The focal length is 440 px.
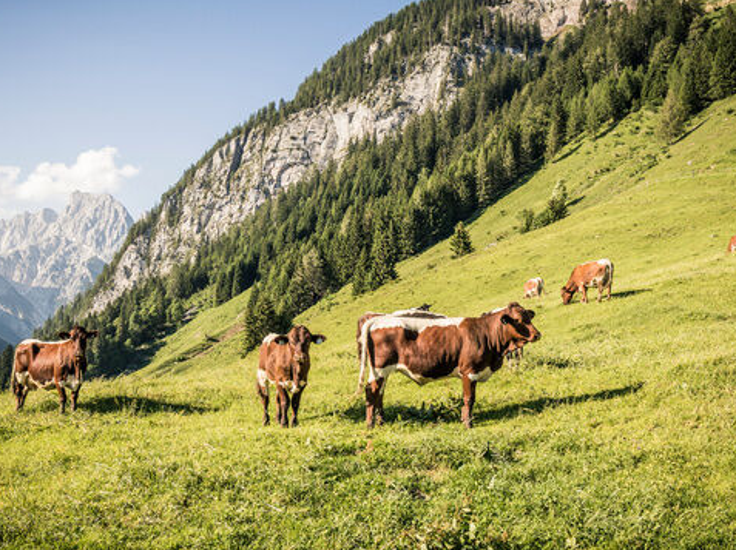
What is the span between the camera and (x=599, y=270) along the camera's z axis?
27.4 m

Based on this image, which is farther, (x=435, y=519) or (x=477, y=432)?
(x=477, y=432)

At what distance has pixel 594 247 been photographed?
43535 millimetres

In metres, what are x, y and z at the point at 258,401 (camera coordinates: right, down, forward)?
(-3.79, 4.54, 16.16)

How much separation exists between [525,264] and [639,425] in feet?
131

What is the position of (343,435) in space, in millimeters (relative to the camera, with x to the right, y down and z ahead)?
(-519, 3805, 10439)

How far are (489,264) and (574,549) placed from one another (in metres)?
48.0

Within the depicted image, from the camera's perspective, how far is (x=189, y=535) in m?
6.68

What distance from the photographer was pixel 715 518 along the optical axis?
5678 millimetres

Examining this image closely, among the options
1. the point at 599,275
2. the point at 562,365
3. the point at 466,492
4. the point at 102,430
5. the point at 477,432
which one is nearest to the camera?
the point at 466,492

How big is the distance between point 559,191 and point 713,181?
30.4 m

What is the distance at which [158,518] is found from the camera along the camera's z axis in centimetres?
715

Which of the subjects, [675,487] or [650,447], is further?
[650,447]

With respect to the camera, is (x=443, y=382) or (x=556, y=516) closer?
(x=556, y=516)

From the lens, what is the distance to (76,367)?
49.4ft

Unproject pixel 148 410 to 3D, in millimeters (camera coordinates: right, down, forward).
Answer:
(-7005, 4461, 15191)

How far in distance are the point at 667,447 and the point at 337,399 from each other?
9.79 meters

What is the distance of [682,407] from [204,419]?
12949 mm

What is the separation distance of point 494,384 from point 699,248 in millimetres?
31486

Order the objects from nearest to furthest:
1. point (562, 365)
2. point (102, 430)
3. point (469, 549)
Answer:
point (469, 549) → point (102, 430) → point (562, 365)

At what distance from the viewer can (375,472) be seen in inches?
318

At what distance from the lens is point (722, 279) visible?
75.3 ft

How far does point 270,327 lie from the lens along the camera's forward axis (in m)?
74.9
